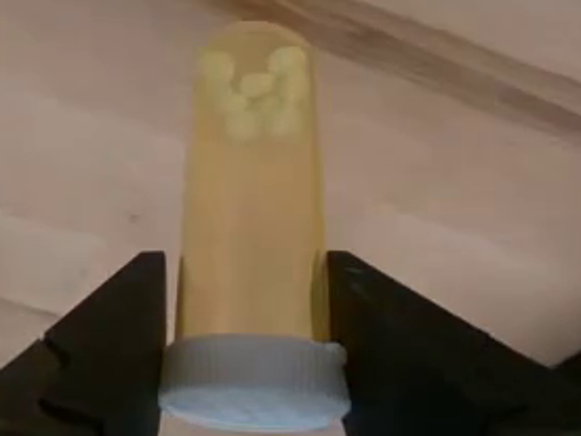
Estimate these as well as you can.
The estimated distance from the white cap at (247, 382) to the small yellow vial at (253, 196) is 2.7 centimetres.
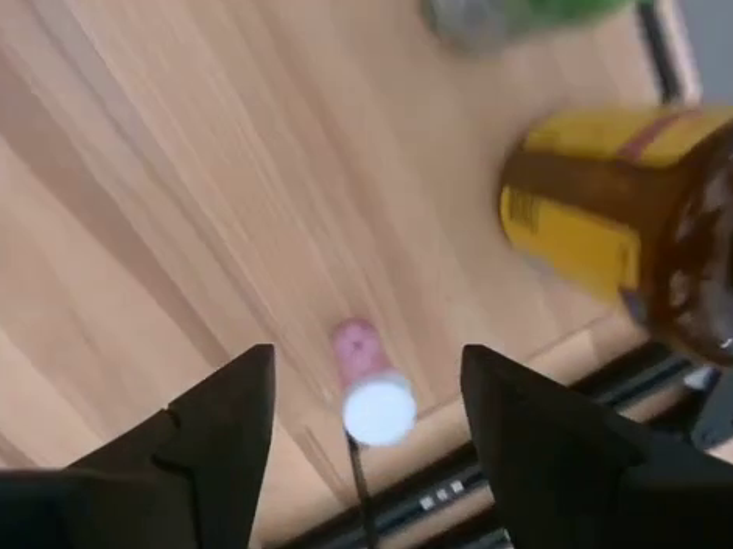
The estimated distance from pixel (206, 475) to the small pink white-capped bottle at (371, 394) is 12.6 centimetres.
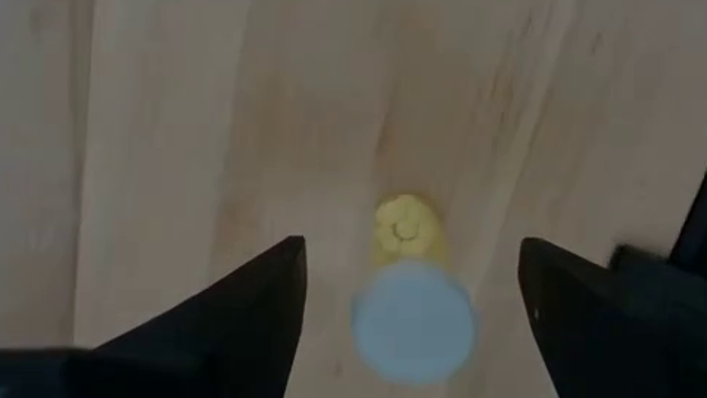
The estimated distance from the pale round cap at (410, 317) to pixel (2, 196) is 15.0 centimetres.
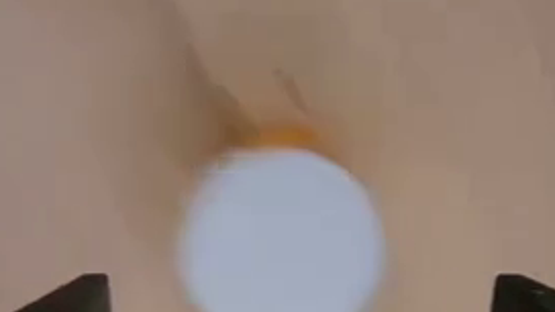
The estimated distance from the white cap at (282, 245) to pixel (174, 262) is 8.3 centimetres.
